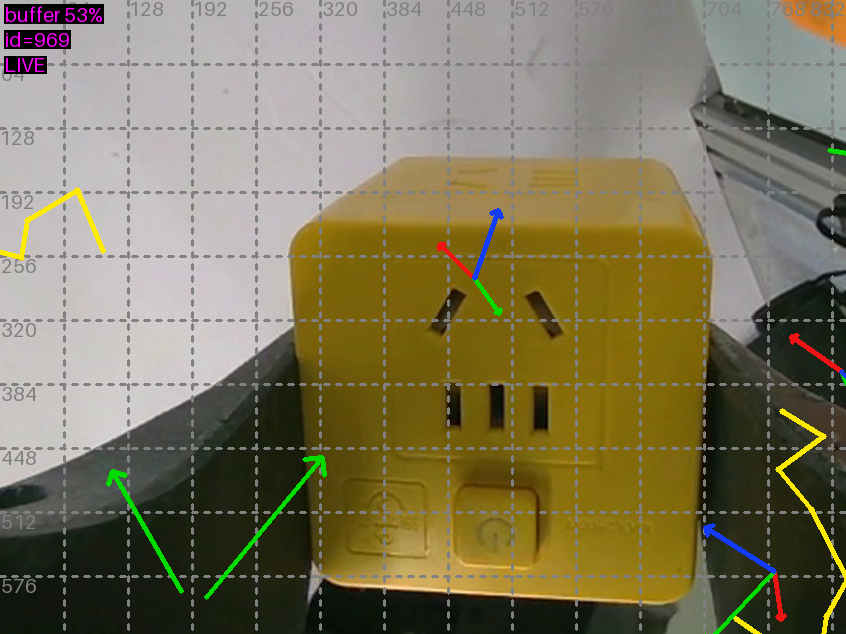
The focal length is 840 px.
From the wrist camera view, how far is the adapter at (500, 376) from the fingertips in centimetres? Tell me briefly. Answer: 3.0 centimeters in a straight line.
